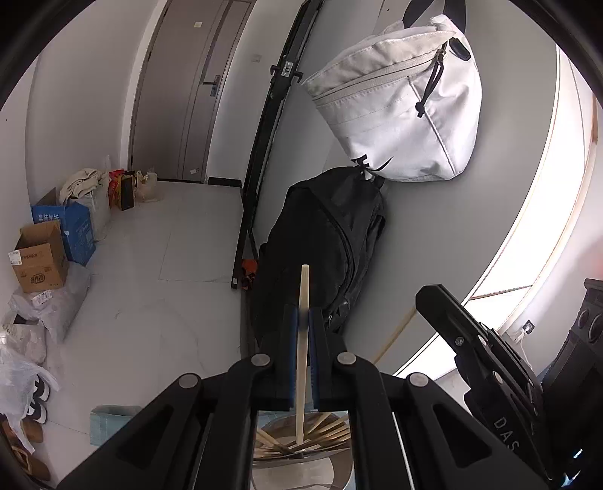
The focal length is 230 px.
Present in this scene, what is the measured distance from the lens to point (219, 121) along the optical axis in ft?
6.04

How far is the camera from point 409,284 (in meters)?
0.36

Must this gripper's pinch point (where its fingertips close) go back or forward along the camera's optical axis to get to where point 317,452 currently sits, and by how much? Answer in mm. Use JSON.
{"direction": "forward", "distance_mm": 46}

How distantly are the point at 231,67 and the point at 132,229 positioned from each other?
1.65 meters

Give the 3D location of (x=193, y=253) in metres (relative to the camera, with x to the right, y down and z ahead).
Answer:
(-0.621, -0.021, 1.245)

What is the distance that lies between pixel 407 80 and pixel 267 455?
1.310 ft

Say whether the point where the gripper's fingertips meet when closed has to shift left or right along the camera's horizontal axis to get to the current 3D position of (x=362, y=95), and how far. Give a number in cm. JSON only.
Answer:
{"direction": "right", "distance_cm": 6.6}

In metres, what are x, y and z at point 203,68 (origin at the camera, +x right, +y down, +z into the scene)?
(-0.890, -1.730, 1.456)

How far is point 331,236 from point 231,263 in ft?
3.35

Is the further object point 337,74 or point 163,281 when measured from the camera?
point 163,281

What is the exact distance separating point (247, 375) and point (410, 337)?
35.3cm

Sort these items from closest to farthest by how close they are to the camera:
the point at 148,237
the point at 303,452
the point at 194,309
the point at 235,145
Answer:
1. the point at 303,452
2. the point at 194,309
3. the point at 148,237
4. the point at 235,145

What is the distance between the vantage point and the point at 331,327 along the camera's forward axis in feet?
1.47

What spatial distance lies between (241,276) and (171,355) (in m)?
0.53

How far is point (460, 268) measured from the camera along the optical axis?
268 mm

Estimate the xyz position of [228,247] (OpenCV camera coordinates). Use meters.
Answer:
(-0.451, -0.064, 1.394)

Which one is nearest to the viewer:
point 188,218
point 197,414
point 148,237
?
point 197,414

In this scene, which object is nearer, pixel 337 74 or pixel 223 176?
pixel 337 74

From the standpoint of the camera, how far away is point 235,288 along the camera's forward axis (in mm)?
1117

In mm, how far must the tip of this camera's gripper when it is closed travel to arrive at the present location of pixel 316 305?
273

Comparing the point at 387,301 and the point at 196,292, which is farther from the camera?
the point at 196,292

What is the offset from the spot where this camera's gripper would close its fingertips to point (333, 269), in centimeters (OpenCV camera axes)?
(5.1, -1.6, 22.7)

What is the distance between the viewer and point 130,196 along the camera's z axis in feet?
4.51

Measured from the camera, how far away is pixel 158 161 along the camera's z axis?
1878 millimetres

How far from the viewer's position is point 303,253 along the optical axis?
399 mm

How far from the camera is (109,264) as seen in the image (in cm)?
94.1
